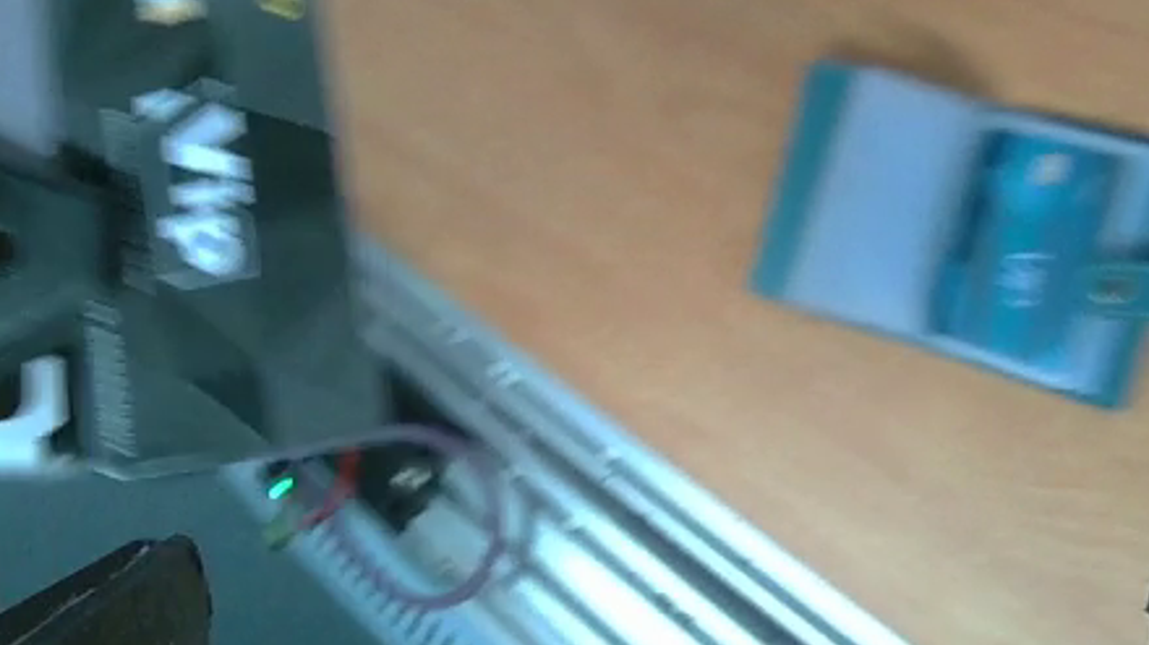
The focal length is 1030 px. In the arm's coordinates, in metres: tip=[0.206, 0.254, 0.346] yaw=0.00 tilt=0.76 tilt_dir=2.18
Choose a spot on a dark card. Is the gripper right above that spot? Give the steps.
Dark card: pixel (223, 348)
Where the gripper would land: (1104, 435)
Error right in the image ~ -0.092 m
Error up in the image ~ 0.025 m
Image right, in the arm's axes = (cos(yaw), sin(yaw)) = (cos(0.00), sin(0.00)) = (1.000, 0.000)
Image up, in the arm's axes = (-sin(yaw), cos(yaw)) = (0.000, 1.000)
Move = error right * image right + error up * image up = -0.092 * (1.000, 0.000) + 0.025 * (0.000, 1.000) = (-0.092, 0.025) m
Goal = tip + move = (0.206, 0.254) + (-0.092, 0.025) = (0.114, 0.279) m
Length of the move = sqrt((-0.092)**2 + 0.025**2) = 0.095 m
Lined up (within 0.02 m)? 0.095 >= 0.02, so no
